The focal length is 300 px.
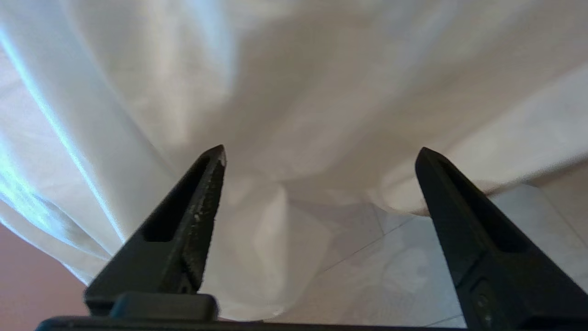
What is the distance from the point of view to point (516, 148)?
0.222 metres

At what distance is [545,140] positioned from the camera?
0.211 metres

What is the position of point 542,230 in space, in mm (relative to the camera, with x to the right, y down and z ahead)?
(374, 92, 448)

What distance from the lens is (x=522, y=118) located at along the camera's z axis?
8.41 inches

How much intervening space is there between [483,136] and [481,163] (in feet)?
0.071

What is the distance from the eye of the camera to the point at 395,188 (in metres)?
0.257

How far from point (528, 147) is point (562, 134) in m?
0.020

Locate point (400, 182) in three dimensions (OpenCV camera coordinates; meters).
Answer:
(0.088, 0.011, 0.251)

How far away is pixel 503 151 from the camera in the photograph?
22.7 cm

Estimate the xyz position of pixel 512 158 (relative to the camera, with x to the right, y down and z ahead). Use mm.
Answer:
(164, -8, 224)

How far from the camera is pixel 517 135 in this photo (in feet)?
0.721

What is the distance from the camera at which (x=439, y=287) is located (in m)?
0.562

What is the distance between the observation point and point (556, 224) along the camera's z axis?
0.435 m

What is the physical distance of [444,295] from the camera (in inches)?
21.80

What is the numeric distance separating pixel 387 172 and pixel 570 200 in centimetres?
36.6
